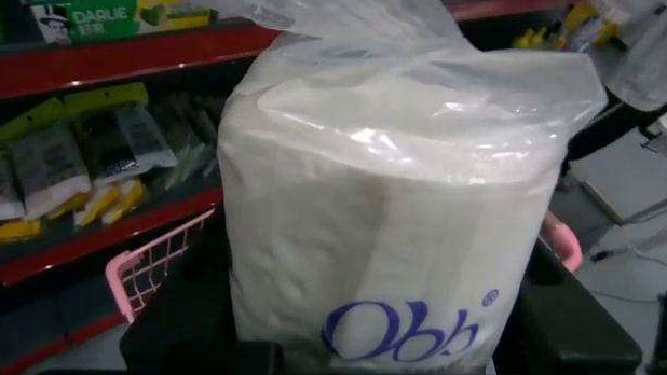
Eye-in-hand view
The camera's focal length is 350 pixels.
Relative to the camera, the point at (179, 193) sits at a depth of 78 cm.
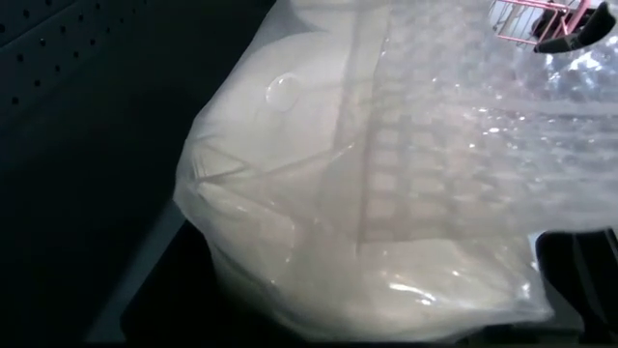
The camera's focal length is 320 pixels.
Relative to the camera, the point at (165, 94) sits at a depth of 30 cm.
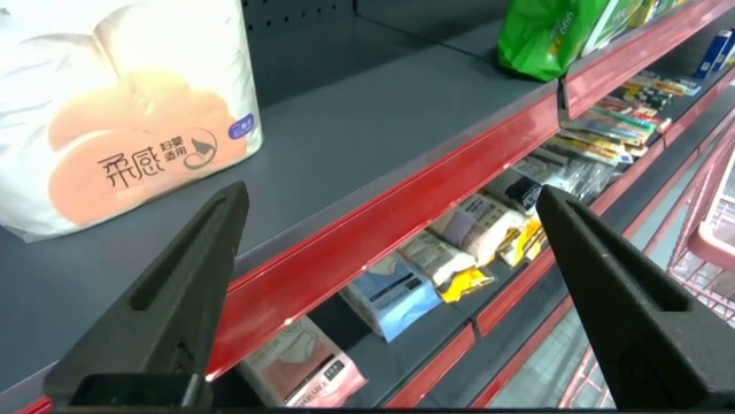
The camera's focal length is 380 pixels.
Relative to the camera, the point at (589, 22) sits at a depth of 32 cm.
